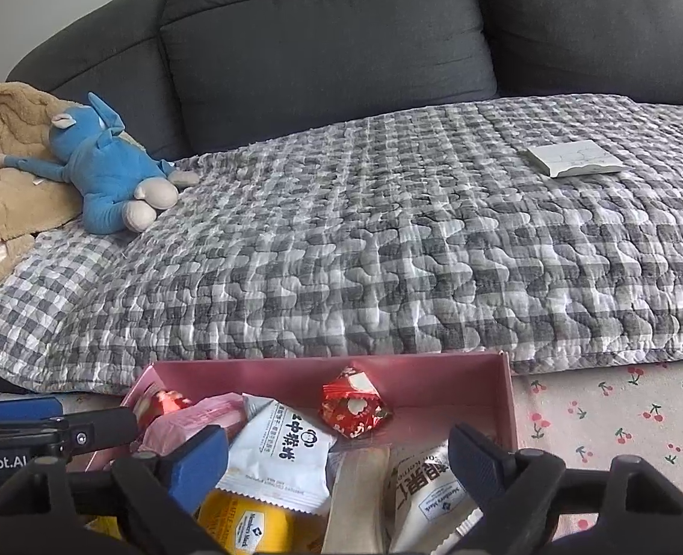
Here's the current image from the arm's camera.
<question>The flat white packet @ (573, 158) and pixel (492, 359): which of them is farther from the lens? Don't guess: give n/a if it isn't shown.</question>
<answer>The flat white packet @ (573, 158)</answer>
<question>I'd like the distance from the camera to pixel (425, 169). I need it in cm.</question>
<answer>~44.3 centimeters</answer>
